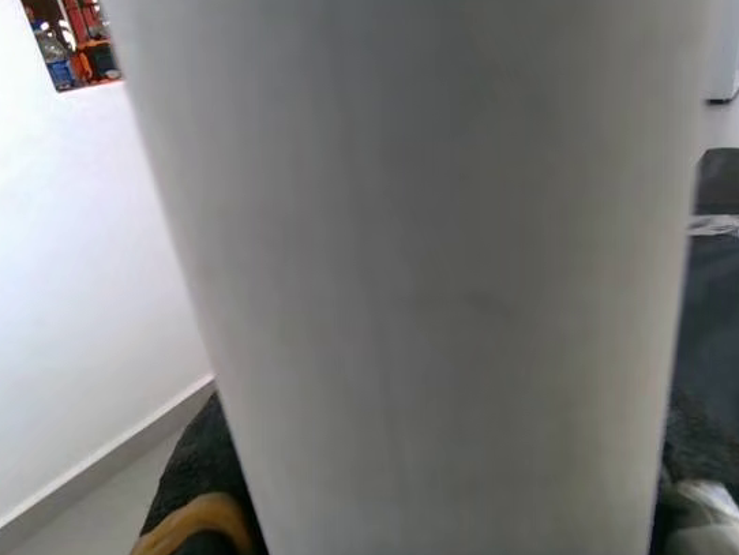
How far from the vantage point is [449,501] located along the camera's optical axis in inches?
2.32

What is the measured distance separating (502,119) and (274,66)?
0.063 feet

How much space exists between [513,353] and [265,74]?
0.110 feet

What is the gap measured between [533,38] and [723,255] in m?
0.476

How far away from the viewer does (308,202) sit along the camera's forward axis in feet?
0.159

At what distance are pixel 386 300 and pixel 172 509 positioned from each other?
0.129ft

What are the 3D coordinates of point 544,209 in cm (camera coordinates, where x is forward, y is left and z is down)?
(4.7, -1.5, -0.6)

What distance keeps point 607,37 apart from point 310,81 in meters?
0.024

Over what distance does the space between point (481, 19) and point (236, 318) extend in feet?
0.120

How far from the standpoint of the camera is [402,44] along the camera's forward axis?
0.139 feet

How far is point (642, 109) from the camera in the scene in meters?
0.046

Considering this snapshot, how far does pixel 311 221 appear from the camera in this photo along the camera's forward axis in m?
0.049

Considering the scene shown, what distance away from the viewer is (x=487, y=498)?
2.31 inches

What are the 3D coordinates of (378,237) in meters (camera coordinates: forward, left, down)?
(0.049, -0.001, -0.004)

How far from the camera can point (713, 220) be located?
19.17 inches

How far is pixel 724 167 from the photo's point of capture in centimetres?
58.7

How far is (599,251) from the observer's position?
0.163ft

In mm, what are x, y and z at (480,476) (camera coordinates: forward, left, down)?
(57, -11, 21)
